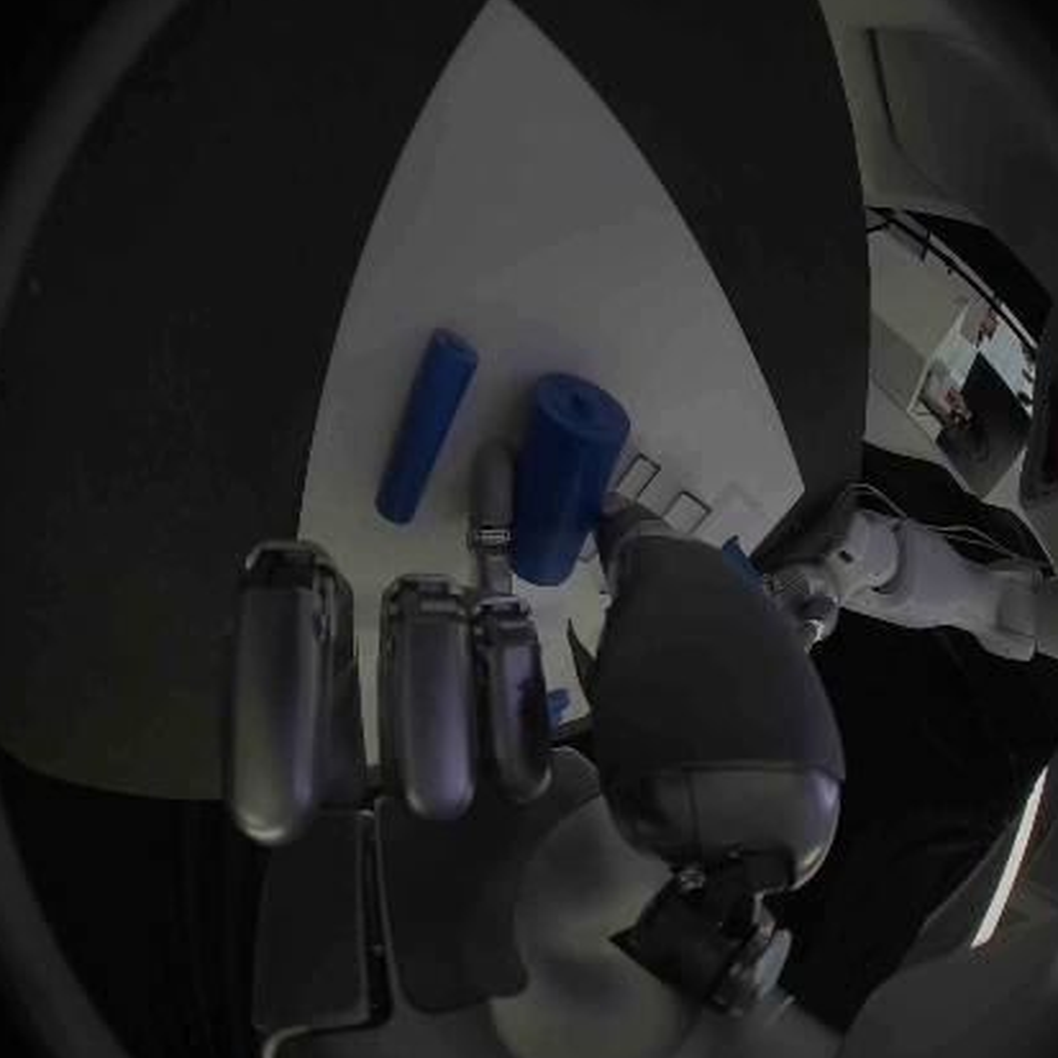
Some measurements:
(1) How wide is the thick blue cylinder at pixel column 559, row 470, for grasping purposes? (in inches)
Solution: Approx. 1.1 in
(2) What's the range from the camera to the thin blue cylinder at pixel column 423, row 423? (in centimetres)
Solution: Approx. 8.9 cm
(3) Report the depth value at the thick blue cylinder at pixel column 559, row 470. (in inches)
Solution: Approx. 4.2 in
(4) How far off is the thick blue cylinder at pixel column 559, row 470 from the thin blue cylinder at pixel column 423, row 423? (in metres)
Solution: Approx. 0.042 m
